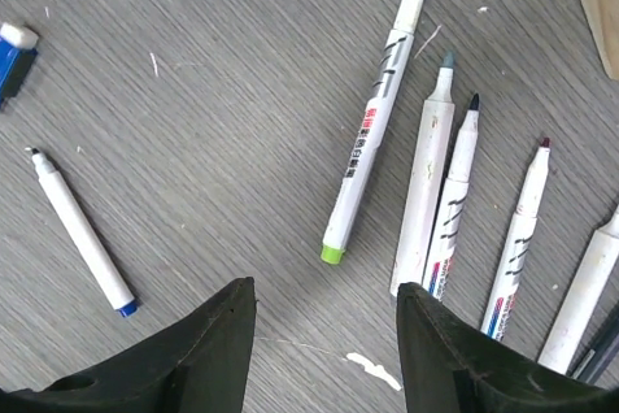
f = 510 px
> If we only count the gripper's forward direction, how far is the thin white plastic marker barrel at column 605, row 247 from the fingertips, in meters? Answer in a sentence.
The remaining forward travel before the fingers are even with the thin white plastic marker barrel at column 605, row 247 is 0.052 meters.
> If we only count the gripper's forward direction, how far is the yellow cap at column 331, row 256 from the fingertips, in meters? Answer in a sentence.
The remaining forward travel before the fingers are even with the yellow cap at column 331, row 256 is 0.052 meters.
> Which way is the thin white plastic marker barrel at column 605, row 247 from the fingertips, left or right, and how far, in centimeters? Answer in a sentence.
Measured sideways from the fingers, the position of the thin white plastic marker barrel at column 605, row 247 is 12.0 centimeters right.
